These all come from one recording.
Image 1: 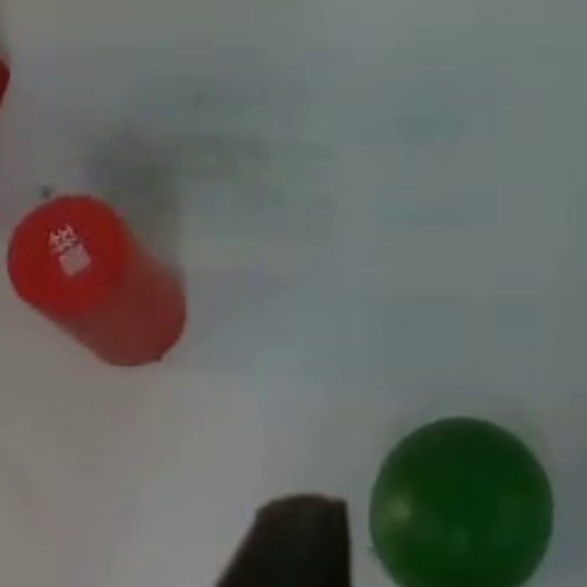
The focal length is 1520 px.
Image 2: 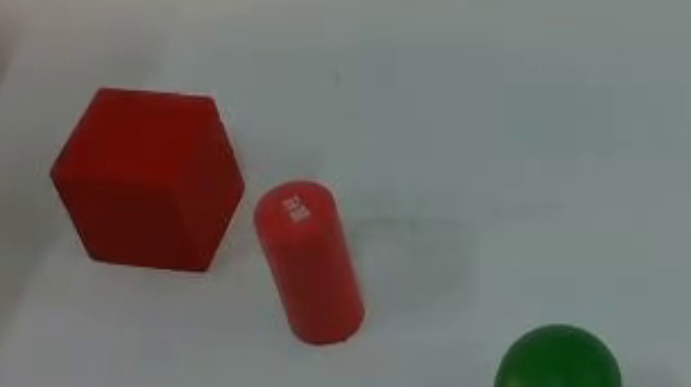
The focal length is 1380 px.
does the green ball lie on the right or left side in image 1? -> right
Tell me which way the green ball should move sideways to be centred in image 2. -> left
